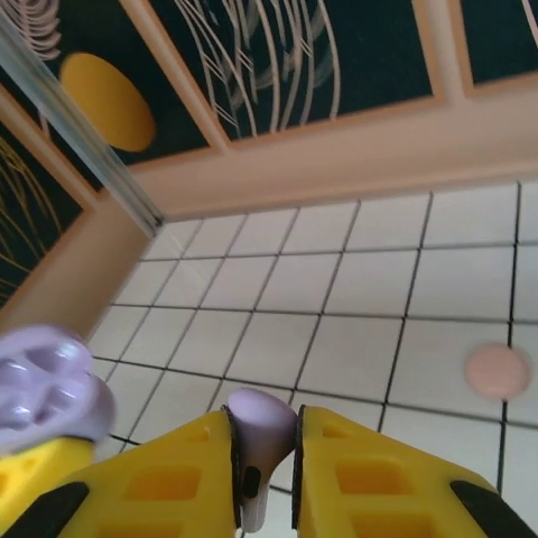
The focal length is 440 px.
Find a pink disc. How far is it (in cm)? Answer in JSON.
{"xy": [497, 371], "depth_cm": 37.0}
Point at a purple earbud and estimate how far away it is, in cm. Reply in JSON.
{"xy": [260, 415], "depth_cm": 8.8}
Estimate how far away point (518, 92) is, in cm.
47.8
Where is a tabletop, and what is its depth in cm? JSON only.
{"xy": [460, 269], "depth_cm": 47.8}
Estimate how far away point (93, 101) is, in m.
0.739
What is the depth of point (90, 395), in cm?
15.7
